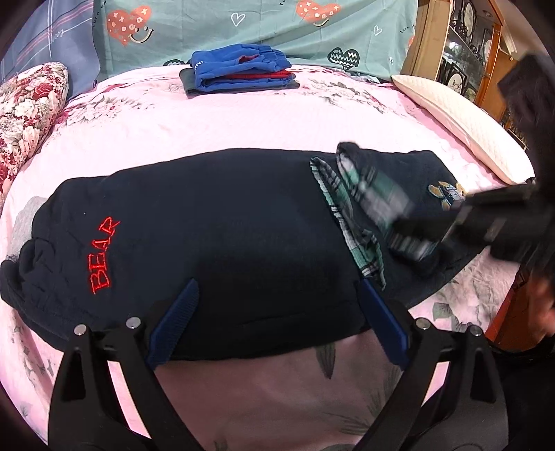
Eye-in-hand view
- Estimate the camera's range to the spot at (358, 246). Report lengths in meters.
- 0.132 m
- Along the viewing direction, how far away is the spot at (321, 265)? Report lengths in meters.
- 0.122 m
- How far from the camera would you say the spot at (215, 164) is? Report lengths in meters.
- 0.162 m
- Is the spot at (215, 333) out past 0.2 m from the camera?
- No
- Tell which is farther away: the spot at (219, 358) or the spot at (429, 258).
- The spot at (429, 258)
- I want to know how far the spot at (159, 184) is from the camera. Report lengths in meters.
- 0.143 m
